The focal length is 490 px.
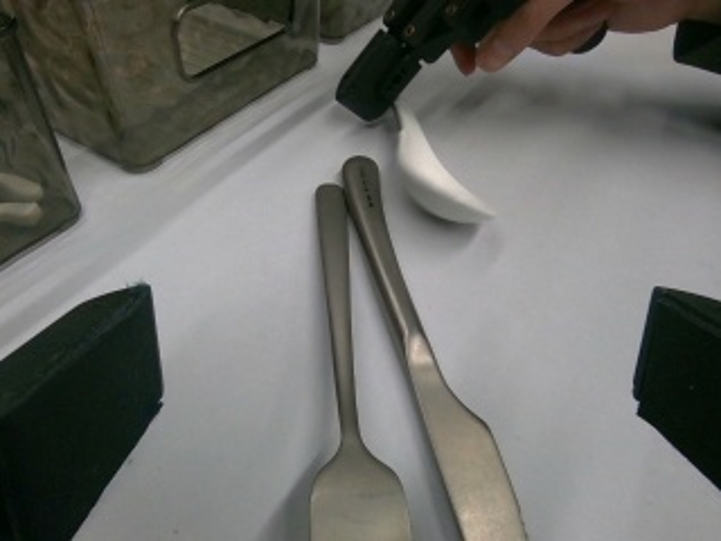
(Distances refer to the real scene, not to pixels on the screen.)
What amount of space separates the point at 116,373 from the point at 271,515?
0.264 ft

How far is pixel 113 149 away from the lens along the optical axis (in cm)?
21.9

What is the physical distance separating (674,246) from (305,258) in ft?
0.557

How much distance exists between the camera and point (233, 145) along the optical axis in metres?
0.245

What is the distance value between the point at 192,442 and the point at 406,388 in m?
0.070

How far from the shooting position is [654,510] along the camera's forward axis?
0.477ft

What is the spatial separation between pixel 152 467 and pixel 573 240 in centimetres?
19.0

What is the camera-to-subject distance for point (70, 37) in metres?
0.185

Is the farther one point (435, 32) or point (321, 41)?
point (321, 41)

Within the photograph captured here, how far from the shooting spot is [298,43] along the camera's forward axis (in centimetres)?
28.1

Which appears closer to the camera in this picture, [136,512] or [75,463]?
[75,463]

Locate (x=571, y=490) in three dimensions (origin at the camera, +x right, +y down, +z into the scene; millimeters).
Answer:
(64, 66, 148)

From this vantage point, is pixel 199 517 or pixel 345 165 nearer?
pixel 199 517

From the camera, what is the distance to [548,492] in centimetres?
14.6

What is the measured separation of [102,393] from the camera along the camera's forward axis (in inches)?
2.82

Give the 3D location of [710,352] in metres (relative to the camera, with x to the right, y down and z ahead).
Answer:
(0.049, 0.012, 0.069)

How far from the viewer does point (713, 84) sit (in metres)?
0.343

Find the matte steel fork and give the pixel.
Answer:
[343,373]
